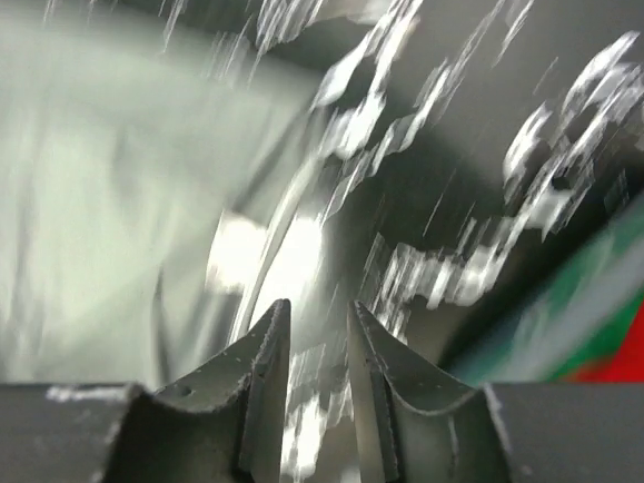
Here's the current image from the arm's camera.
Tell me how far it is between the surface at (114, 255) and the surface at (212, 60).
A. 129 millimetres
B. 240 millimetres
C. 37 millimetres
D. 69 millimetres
A
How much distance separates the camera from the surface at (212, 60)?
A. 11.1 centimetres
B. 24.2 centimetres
B
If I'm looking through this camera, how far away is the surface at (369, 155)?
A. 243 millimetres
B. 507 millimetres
A
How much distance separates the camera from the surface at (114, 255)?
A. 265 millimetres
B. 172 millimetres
A
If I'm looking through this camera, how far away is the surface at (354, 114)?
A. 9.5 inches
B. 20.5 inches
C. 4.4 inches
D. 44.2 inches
A
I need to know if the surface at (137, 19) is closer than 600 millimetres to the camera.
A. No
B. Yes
B
